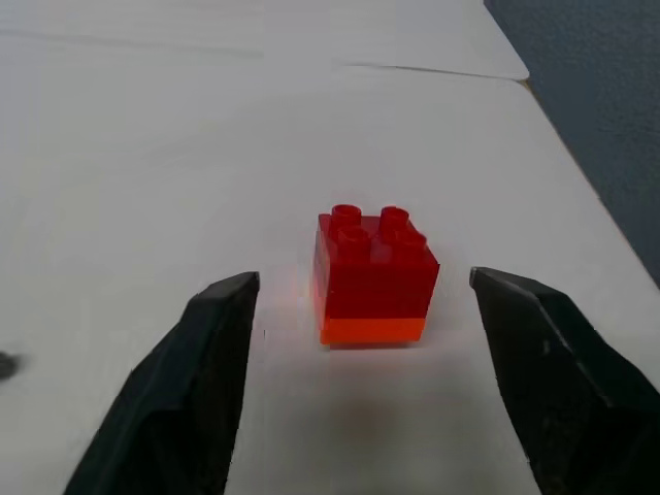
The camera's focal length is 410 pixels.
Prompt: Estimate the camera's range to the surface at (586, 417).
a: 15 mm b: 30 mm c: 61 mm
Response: c

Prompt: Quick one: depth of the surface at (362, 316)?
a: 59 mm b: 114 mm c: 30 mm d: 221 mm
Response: b

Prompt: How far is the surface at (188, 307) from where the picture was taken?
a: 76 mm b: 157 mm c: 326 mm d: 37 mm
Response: a

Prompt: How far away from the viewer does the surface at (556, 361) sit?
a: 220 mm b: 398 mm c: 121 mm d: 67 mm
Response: d

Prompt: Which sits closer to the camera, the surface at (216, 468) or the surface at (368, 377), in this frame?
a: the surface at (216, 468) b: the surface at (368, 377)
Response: a

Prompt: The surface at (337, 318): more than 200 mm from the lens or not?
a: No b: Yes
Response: a

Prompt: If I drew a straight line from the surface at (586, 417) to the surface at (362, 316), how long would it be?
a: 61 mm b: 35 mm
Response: a

